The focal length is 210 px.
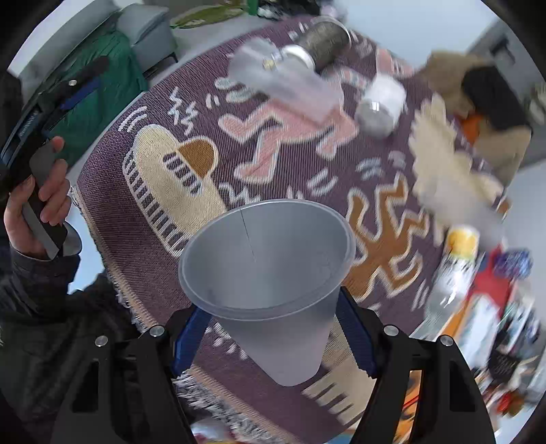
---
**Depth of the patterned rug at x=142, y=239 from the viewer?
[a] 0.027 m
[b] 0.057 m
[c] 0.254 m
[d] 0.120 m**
c

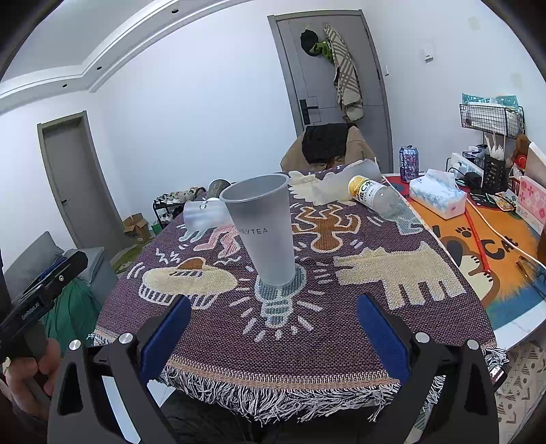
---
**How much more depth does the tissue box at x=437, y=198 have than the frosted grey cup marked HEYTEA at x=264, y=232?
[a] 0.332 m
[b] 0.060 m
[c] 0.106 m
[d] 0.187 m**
c

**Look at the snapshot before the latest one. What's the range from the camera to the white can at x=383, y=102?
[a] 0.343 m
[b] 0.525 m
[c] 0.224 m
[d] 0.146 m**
c

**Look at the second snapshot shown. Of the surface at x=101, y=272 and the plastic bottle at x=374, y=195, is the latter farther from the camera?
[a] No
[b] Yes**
a

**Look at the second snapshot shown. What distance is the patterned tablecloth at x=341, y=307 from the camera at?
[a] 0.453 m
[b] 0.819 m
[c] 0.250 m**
c

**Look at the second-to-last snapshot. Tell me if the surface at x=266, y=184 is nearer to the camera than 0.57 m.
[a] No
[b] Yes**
b

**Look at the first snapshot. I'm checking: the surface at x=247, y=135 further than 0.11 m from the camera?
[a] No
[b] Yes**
b

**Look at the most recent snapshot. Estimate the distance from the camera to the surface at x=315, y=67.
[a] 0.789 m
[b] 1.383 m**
b

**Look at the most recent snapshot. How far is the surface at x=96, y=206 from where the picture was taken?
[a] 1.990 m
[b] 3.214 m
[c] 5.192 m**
a

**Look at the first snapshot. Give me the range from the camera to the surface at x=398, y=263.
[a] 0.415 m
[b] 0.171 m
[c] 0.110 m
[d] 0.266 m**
d

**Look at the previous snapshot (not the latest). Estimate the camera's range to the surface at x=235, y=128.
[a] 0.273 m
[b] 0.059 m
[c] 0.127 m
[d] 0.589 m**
a

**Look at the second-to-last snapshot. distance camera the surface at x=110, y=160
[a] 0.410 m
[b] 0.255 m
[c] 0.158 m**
b

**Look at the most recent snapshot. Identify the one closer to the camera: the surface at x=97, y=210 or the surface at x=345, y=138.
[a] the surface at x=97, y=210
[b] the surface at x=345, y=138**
b

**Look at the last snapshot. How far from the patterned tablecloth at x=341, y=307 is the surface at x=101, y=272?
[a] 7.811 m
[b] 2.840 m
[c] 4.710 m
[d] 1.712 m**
d

